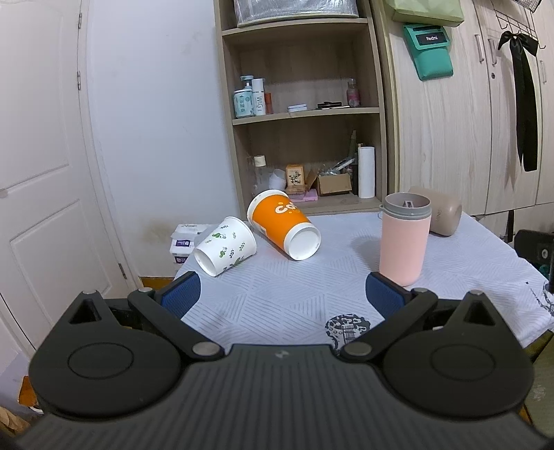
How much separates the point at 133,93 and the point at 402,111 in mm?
1189

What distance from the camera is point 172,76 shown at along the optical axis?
3.314ft

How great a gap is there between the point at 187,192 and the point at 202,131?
0.313 metres

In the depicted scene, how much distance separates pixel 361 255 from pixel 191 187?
1.002m

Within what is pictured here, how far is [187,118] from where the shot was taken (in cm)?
108.3

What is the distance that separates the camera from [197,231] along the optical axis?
3.463ft

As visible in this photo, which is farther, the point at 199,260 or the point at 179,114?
the point at 179,114

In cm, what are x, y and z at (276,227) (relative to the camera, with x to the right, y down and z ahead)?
(-0.5, 2.3, 41.2)

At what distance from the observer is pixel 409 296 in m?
0.093

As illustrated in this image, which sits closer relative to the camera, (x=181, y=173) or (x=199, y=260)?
(x=199, y=260)

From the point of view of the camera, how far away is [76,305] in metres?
0.068

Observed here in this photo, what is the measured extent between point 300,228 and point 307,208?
47.1 centimetres

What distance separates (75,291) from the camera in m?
0.902

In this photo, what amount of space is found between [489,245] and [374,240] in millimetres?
231

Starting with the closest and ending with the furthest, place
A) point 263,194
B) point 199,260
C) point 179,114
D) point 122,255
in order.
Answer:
1. point 199,260
2. point 263,194
3. point 179,114
4. point 122,255

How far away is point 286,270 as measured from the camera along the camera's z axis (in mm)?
380

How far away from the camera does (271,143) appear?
3.386ft

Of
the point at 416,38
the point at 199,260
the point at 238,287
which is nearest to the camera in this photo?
the point at 238,287

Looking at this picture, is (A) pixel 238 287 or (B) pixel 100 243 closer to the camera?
(A) pixel 238 287

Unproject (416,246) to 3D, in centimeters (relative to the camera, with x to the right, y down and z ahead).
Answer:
(16.4, 4.0, 27.7)

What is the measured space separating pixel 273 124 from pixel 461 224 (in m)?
0.790

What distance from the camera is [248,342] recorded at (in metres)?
0.251

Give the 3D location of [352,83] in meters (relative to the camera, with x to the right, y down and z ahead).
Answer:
(0.290, -0.521, 0.910)
